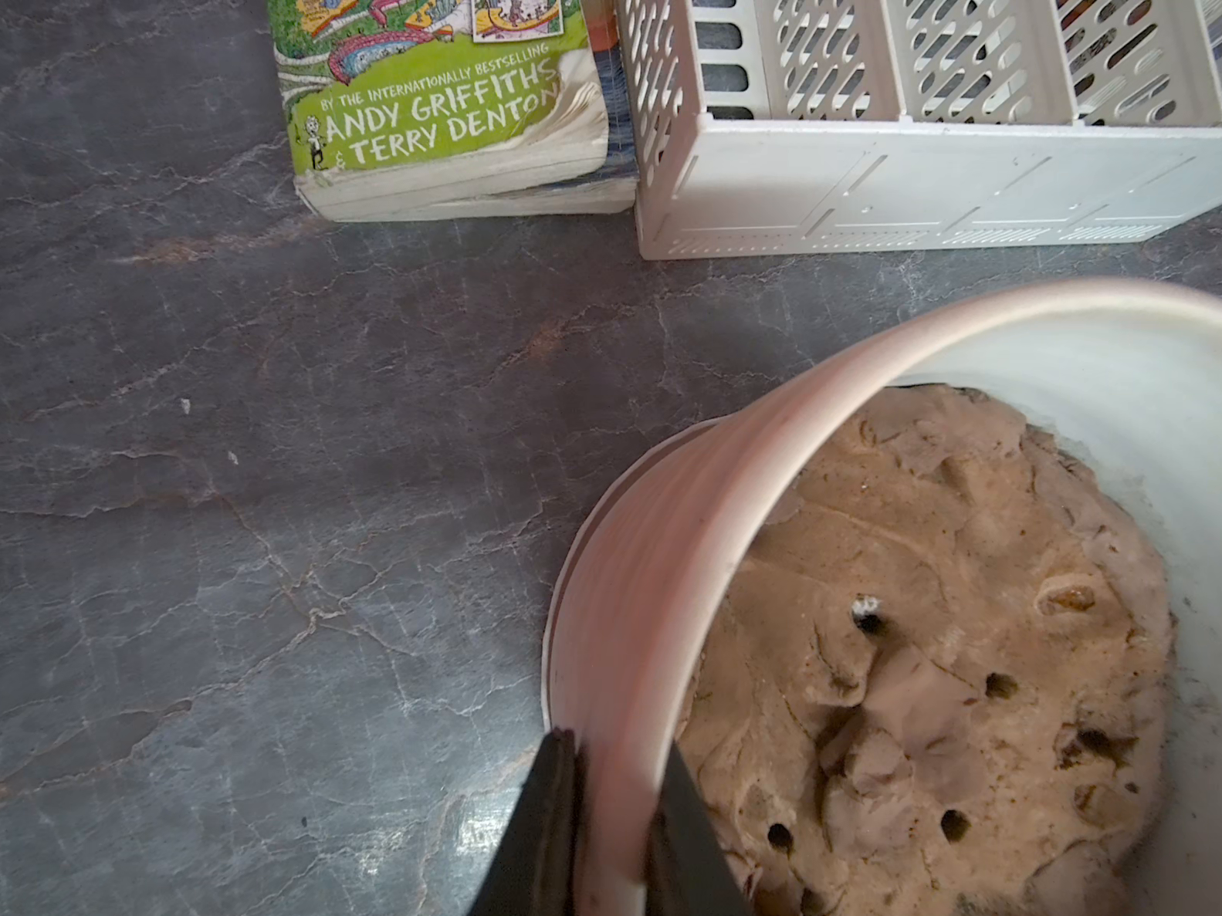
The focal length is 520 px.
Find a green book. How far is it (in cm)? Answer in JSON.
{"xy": [441, 98], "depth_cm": 21.6}
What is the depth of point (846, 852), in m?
0.112
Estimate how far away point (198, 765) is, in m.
0.210
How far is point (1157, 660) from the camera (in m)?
0.131
